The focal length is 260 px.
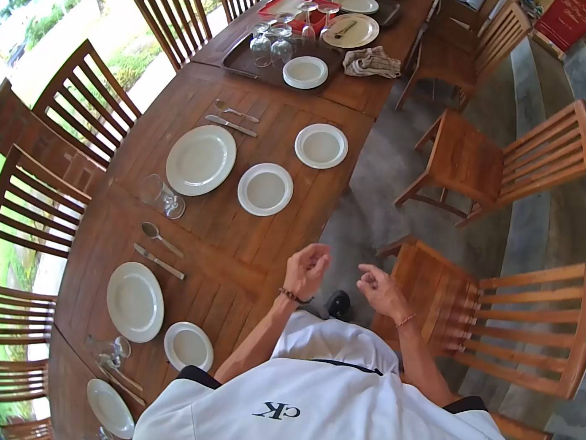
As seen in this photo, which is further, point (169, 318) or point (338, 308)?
point (338, 308)

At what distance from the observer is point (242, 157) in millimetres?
724

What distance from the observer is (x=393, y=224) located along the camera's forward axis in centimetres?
139.6

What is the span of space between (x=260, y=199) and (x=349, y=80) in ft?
1.668

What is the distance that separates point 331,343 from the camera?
48.1 centimetres

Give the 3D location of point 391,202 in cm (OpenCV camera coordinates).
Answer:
(56.2, -9.9, 142.0)

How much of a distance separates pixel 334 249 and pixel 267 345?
958mm

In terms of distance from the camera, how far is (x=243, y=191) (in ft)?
2.256

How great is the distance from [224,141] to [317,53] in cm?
48.5

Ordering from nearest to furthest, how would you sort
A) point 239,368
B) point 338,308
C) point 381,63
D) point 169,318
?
point 239,368, point 169,318, point 381,63, point 338,308

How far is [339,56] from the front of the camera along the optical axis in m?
0.795

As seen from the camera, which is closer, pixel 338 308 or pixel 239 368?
pixel 239 368

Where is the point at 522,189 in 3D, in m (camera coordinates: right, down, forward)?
(0.928, -0.124, 0.746)

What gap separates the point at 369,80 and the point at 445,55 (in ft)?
3.148

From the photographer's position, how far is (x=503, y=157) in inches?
37.91

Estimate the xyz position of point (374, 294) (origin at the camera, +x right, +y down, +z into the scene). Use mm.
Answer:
(159, 150, 484)

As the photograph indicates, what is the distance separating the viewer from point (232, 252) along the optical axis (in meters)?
0.655

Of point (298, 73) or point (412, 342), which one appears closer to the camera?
point (412, 342)

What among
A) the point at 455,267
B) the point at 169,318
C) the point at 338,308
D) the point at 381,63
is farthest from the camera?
the point at 338,308

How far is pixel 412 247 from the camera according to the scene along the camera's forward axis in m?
0.904

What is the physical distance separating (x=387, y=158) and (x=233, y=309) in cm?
126.6

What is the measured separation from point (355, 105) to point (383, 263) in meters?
0.838

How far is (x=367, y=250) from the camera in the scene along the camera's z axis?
1339mm
